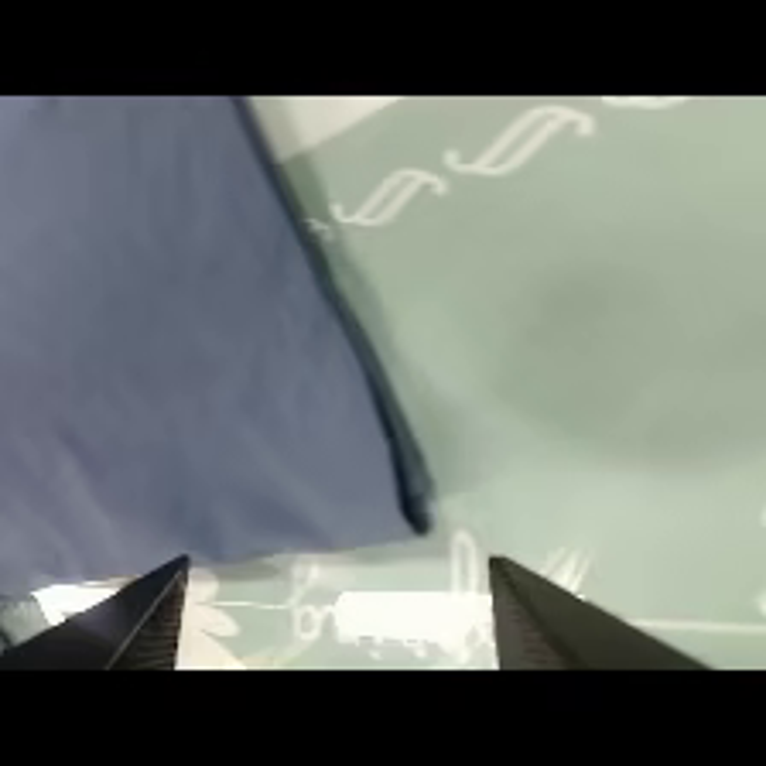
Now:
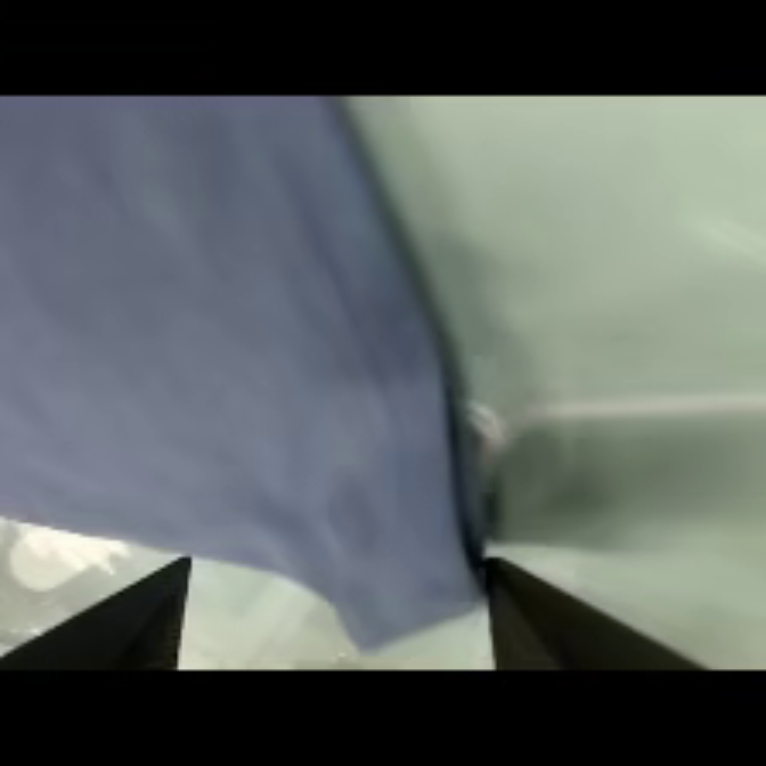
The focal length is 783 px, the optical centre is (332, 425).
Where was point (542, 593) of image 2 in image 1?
on the gripper
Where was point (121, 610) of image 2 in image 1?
on the gripper
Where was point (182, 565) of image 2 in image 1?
on the gripper
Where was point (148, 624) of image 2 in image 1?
on the gripper
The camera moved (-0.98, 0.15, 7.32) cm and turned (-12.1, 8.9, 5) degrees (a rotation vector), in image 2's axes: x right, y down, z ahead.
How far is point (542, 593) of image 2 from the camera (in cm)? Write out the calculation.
Match in image 1: it moves with the camera, so can't triangulate
Depth by eye ≈ 16.8 cm
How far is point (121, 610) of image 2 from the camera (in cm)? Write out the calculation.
Match in image 1: it moves with the camera, so can't triangulate
Depth by eye ≈ 15.7 cm
